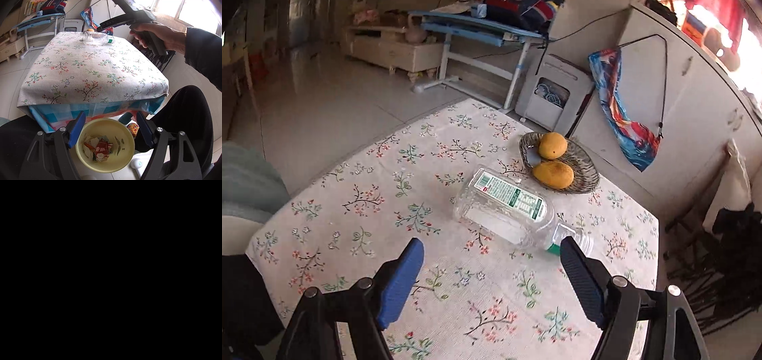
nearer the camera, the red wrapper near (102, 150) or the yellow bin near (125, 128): yellow bin
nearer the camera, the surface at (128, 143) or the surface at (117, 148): surface at (128, 143)
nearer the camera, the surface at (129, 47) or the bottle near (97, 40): bottle near (97, 40)
